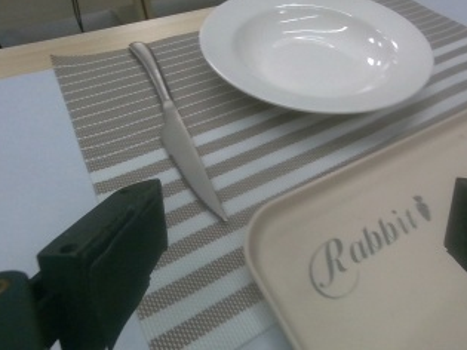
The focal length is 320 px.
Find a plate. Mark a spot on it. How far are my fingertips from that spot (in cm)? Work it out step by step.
Where the fingertips would meet: at (301, 193), depth ≈ 11.4 cm
Plate: at (320, 52), depth ≈ 33.1 cm
Forward = object depth - fingertip depth = 33.1 - 11.4 = 21.7 cm
Right of the fingertips ≈ 3.8 cm
Down from the fingertips ≈ -13.1 cm
Distance = √(forward² + right² + down²) = √(21.7² + 3.8² + (-13.1)²) = 25.6 cm
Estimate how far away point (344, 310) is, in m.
0.176
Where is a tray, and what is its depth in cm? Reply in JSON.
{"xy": [358, 295], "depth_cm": 18.2}
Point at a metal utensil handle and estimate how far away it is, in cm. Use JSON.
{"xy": [140, 49], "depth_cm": 31.4}
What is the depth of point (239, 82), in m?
0.245
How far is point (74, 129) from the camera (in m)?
0.249
